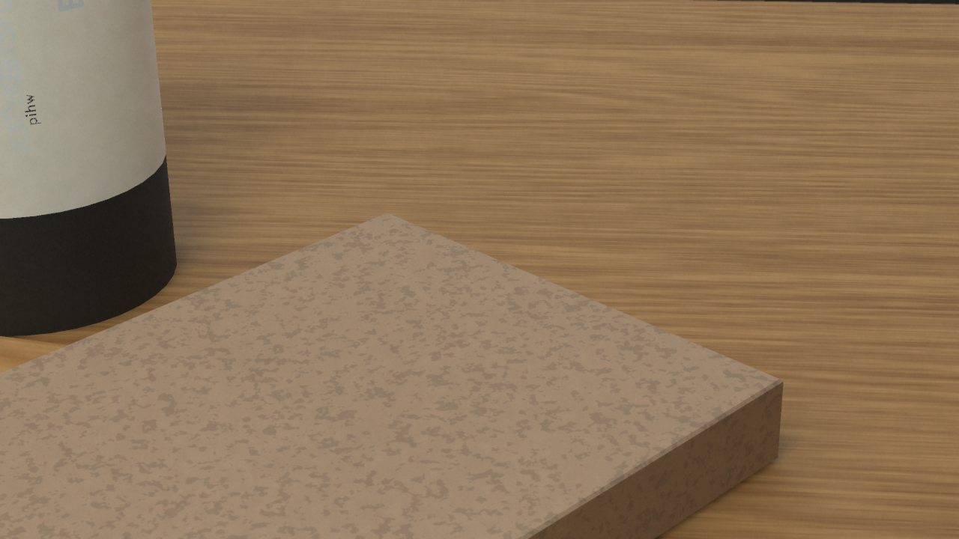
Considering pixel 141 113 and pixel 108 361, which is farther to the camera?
pixel 141 113

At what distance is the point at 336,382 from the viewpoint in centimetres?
46.5

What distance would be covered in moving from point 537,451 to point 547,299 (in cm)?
8.1

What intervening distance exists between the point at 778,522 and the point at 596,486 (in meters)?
0.06

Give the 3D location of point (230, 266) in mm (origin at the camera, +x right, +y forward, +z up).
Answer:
(-83, 585, 1)

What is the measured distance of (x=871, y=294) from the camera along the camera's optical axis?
22.10 inches

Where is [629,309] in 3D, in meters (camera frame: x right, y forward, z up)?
(0.047, 0.554, -0.013)

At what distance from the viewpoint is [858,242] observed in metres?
0.59

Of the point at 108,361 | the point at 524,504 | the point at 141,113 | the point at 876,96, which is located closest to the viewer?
the point at 524,504

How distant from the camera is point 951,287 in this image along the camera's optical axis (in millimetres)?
565

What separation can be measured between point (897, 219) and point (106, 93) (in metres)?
0.27

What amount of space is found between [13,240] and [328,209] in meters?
0.13

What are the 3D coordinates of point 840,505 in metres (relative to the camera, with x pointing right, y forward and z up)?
(0.094, 0.456, -0.061)

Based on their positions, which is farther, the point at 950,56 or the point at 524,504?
the point at 950,56

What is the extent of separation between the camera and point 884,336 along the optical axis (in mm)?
537

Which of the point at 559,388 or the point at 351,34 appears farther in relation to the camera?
the point at 351,34

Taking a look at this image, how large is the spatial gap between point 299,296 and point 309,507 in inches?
4.27

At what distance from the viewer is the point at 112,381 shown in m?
0.47

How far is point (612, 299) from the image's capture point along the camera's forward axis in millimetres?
561

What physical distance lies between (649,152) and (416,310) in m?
0.20

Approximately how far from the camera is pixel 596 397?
1.496 feet

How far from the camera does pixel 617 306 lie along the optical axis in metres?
0.56

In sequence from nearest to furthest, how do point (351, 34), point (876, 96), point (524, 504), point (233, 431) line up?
point (524, 504) < point (233, 431) < point (876, 96) < point (351, 34)
